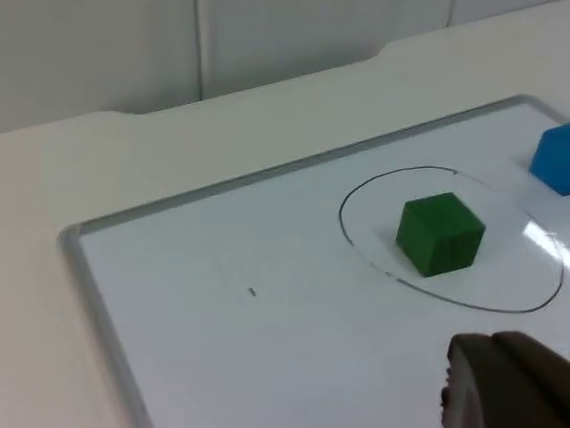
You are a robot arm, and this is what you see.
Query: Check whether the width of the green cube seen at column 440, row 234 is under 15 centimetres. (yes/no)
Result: Yes
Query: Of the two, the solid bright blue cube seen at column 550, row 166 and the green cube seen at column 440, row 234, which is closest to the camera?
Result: The green cube
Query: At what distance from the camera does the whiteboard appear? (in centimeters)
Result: 54.4 centimetres
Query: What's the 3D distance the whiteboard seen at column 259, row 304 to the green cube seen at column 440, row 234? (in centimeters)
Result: 16.3 centimetres
